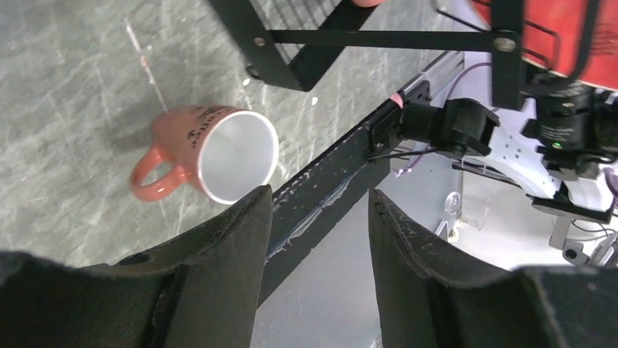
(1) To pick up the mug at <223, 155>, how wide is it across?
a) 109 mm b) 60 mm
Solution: b
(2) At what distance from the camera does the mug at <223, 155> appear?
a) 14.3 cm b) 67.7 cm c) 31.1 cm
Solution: c
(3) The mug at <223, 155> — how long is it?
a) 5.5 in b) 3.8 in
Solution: b
